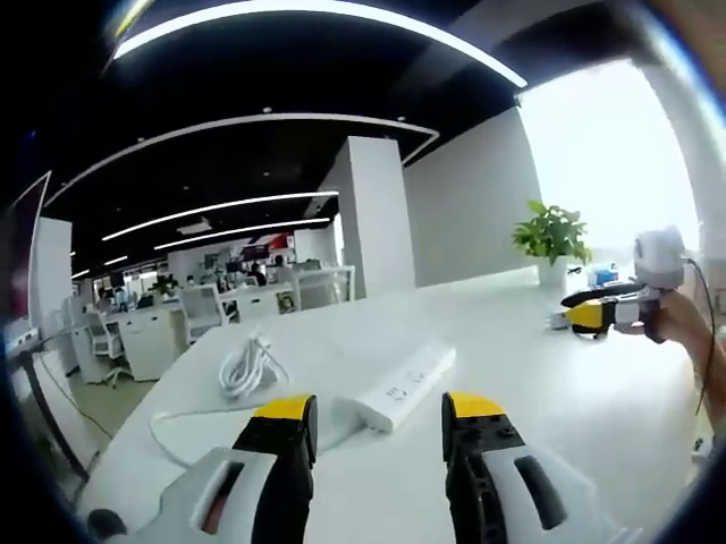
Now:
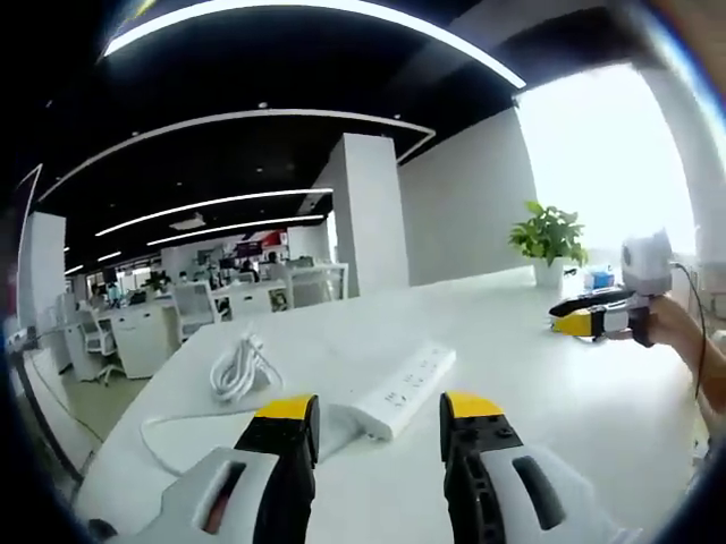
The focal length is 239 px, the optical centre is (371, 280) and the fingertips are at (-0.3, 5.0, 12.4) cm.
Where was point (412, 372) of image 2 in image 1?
[413, 368]
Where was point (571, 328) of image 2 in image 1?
[581, 318]
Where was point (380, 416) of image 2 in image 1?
[382, 409]
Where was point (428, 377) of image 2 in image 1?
[428, 373]
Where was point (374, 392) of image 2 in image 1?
[377, 388]
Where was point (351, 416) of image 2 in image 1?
[353, 410]
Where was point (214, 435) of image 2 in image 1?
[223, 430]
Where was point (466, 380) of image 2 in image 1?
[468, 378]
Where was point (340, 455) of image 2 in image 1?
[342, 447]
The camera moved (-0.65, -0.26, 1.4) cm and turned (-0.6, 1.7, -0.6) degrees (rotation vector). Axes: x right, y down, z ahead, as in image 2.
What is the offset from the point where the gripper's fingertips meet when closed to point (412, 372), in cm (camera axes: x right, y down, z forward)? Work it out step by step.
Match in image 1: (413, 368)
Lens distortion: small
Without the rotation = (413, 368) rotated by (0.6, -1.7, 0.6) degrees = (405, 365)
Shift in x = 405 - 412 = -7 px, too small to triangulate
Estimated depth ≈ 29.6 cm
Right of the camera ≈ 5.4 cm
Down from the camera ≈ 12.1 cm
From the fingertips = (right, down, depth) - fingertips = (5.4, 12.1, 29.6) - (-0.3, 5.0, 12.4) = (5.7, 7.1, 17.2) cm
If I closed now, would that point be between the fingertips? no
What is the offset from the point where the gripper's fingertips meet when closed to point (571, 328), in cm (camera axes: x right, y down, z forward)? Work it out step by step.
Match in image 1: (581, 318)
Lens distortion: too large to triangulate
Estimated depth ≈ 18.8 cm
Right of the camera ≈ 21.8 cm
Down from the camera ≈ 5.1 cm
From the fingertips = (right, down, depth) - fingertips = (21.8, 5.1, 18.8) - (-0.3, 5.0, 12.4) = (22.1, 0.1, 6.4) cm
If I closed now, would that point be between the fingertips? no
